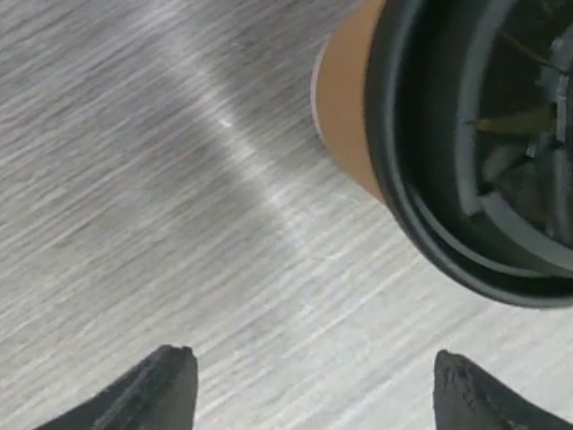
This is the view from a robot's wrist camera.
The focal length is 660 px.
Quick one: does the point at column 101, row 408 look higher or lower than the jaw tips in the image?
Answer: Lower
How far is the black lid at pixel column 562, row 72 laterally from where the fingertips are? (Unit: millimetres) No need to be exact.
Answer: Right by 47 mm
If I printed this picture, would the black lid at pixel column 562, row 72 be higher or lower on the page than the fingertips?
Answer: Higher
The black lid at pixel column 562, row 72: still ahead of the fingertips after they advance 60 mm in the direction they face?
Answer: No
